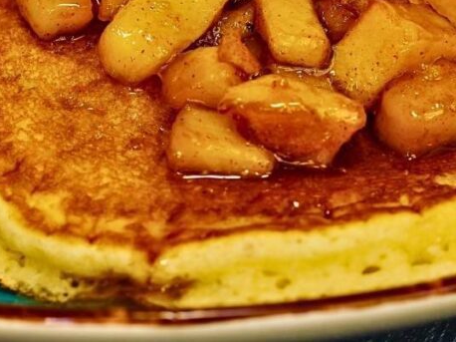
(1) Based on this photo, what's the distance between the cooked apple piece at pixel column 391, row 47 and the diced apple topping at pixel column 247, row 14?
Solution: 25 millimetres
